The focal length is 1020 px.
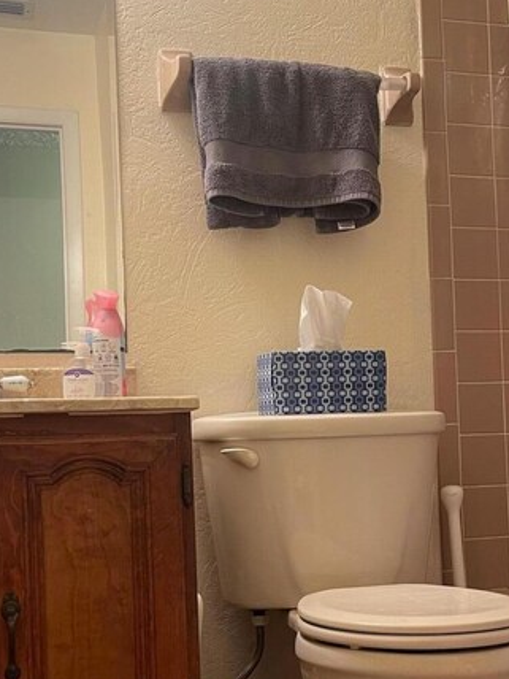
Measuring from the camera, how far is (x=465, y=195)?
2.31 m

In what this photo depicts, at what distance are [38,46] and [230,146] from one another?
424 mm

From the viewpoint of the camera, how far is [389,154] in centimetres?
227

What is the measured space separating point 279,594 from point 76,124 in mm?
1000

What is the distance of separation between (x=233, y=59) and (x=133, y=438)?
3.05ft

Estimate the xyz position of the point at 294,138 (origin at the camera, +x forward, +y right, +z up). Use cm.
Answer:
(212, 8, 40)

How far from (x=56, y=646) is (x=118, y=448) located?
30 centimetres

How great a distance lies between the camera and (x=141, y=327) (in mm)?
2062

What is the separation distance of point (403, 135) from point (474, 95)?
20cm

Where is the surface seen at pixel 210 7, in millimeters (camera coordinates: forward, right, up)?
(2203, -92, 687)

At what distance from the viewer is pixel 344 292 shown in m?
2.20

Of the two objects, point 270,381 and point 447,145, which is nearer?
point 270,381

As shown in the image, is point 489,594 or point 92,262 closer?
point 489,594

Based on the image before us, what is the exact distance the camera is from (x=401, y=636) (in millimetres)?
1454

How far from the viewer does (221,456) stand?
190cm

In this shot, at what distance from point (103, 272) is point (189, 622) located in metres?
0.79

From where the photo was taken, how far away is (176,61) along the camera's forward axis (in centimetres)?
208

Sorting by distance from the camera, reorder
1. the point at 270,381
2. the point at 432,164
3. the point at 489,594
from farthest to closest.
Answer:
the point at 432,164 → the point at 270,381 → the point at 489,594

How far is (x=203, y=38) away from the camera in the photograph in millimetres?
2190

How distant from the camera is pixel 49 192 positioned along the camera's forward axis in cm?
203

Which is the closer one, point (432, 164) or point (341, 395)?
point (341, 395)

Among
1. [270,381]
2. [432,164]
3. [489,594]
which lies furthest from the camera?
[432,164]

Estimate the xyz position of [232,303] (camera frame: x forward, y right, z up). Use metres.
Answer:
(2.12, -0.05, 0.07)
